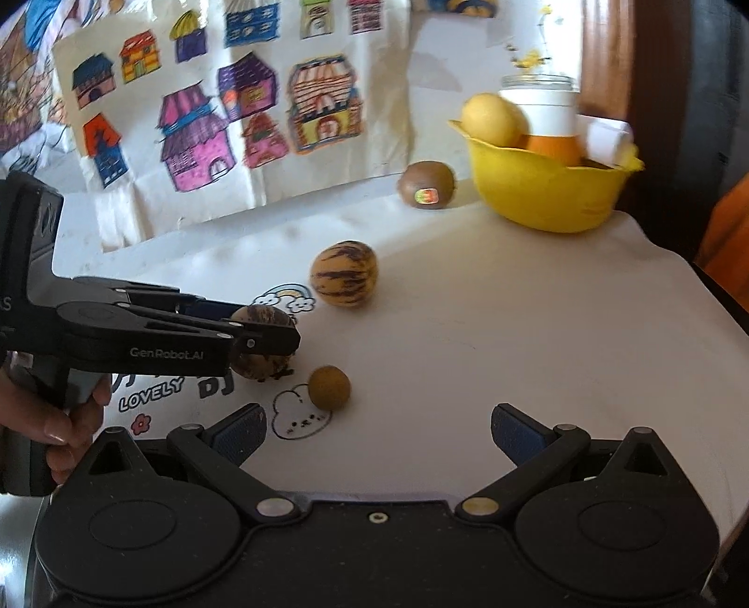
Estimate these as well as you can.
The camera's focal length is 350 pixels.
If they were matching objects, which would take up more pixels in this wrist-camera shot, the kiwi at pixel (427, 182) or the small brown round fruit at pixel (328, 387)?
the small brown round fruit
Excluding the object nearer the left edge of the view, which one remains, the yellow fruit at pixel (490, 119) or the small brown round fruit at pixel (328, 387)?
the yellow fruit
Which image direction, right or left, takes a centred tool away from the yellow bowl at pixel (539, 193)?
left
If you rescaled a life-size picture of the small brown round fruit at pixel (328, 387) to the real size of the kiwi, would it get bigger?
yes
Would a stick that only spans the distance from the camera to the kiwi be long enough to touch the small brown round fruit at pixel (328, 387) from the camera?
yes
